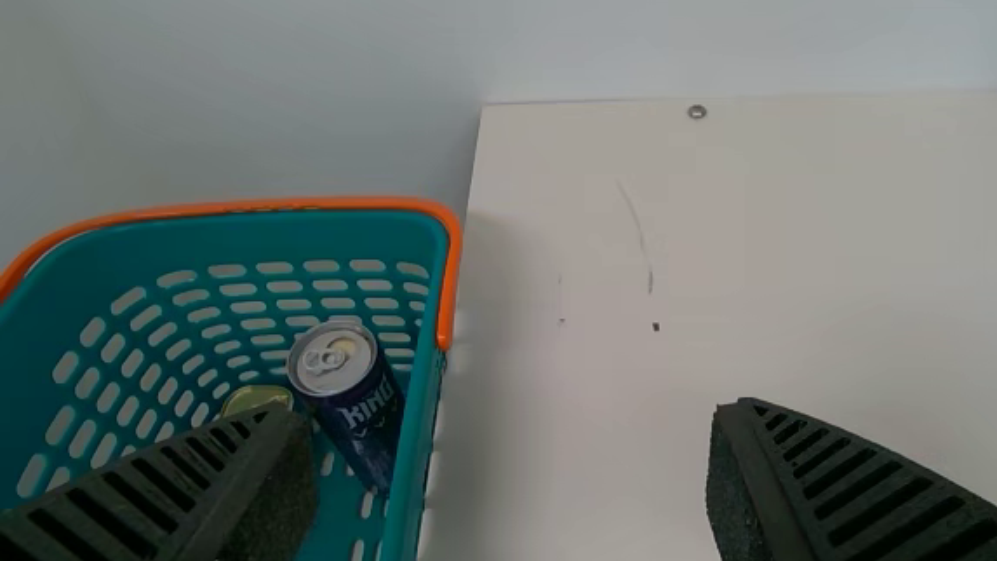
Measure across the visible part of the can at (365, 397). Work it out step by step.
Physical span ≈ 5.2 cm
Edge pixels: (324, 428), (394, 376)
Span in the image = sqrt((394 - 324)^2 + (428 - 376)^2) = 87 px
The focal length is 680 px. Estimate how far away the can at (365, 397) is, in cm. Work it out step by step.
Distance = focal length * physical span / span in the image = 680 * 5.2 / 87 = 40.6 cm
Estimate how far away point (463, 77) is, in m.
0.527
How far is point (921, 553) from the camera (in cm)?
7.9
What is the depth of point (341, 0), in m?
0.481
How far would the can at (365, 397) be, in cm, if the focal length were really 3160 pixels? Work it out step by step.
Distance = focal length * physical span / span in the image = 3160 * 5.2 / 87 = 188.9 cm
